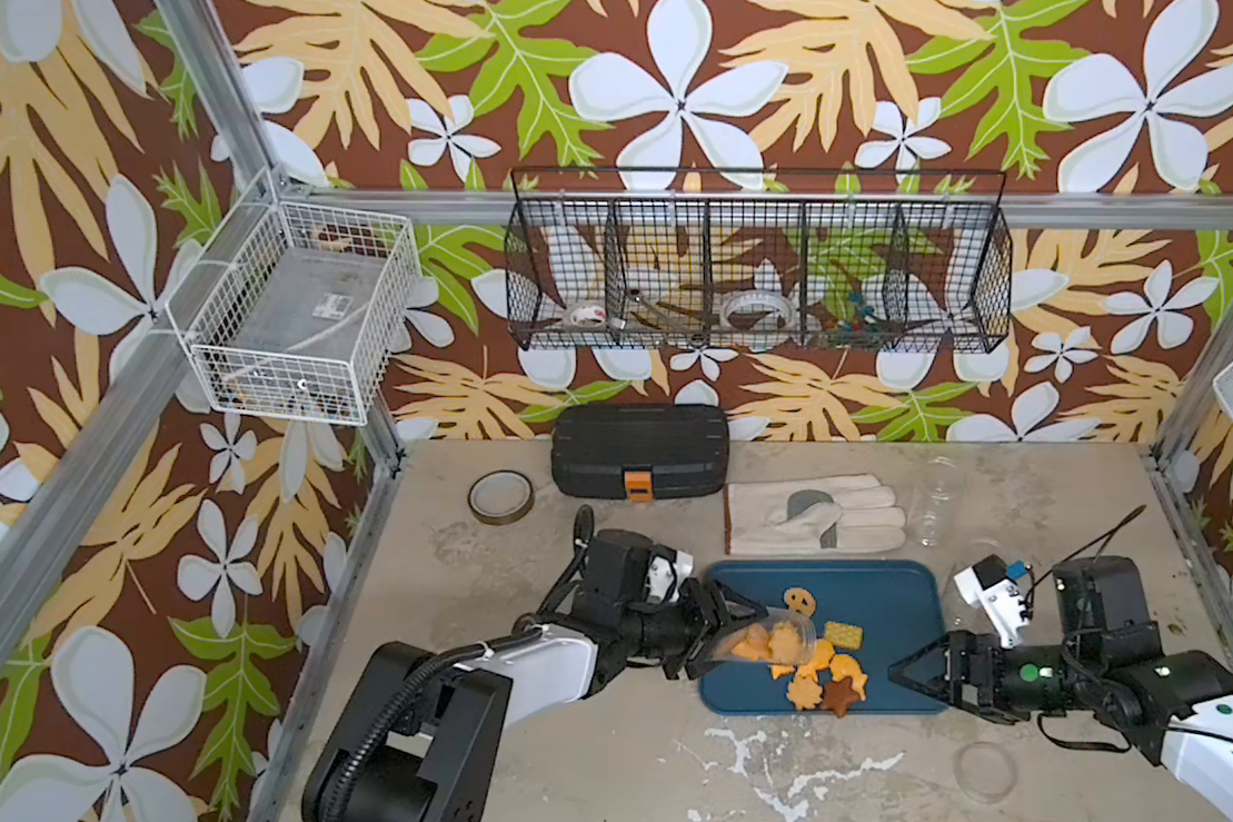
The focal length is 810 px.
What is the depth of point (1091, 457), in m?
1.25
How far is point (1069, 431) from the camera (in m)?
1.26
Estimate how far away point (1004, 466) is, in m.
1.22
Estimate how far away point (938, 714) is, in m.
0.96
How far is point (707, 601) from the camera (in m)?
0.85
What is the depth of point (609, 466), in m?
1.13
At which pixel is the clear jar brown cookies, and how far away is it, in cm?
(934, 511), 111.5 cm
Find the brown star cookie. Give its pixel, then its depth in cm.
(842, 695), 95.4 cm
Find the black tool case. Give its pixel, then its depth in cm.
(628, 453), 115.6 cm
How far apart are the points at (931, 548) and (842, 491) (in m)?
0.15
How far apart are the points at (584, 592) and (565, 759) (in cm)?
25.7
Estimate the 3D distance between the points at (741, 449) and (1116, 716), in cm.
74.2
